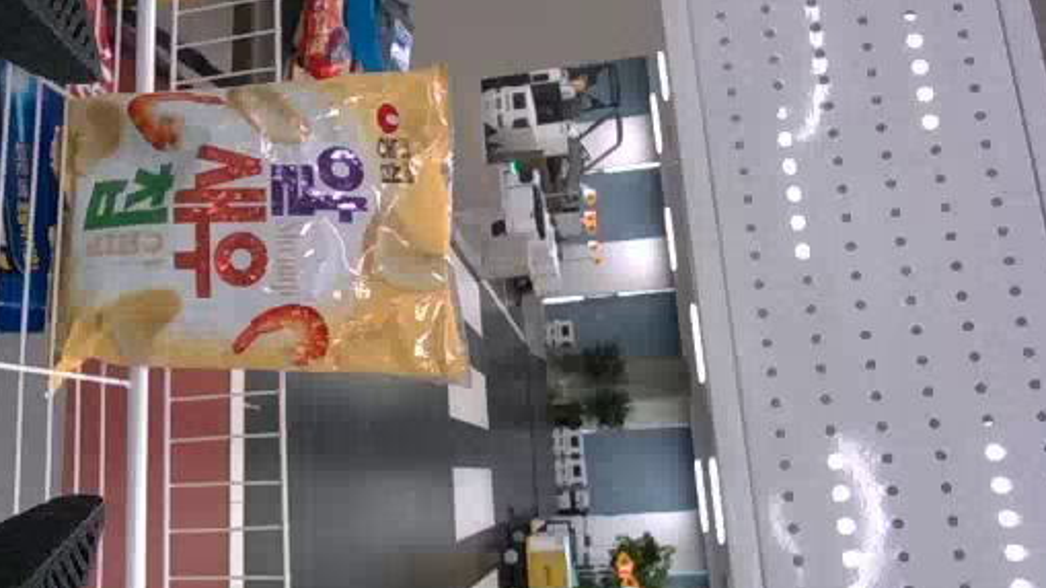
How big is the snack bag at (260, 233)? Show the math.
Physical size: about 20.5 cm
Edge pixels: (69, 243), (448, 225)
Size in pixels = sqrt((448 - 69)^2 + (243 - 225)^2) = 379 px
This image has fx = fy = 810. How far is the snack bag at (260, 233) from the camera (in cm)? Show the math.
Distance = focal length * physical size / size in pixels = 810 * 20.5 / 379 = 43.8 cm
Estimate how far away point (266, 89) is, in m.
0.448
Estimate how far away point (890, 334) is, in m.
0.420
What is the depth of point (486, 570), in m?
6.259
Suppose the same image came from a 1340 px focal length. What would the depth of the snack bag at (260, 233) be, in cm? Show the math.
Distance = focal length * physical size / size in pixels = 1340 * 20.5 / 379 = 72.5 cm
